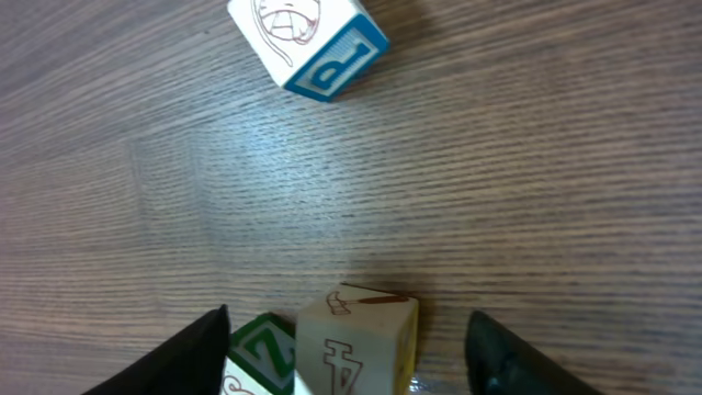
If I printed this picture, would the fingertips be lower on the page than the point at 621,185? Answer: Yes.
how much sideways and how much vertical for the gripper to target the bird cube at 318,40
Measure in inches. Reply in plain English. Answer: Jog 0.3 inches to the left and 2.7 inches up.
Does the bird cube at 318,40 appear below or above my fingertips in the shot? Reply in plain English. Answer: The bird cube at 318,40 appears above the fingertips in the shot.
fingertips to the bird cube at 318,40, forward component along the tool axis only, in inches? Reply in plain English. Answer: 1.1 inches forward.
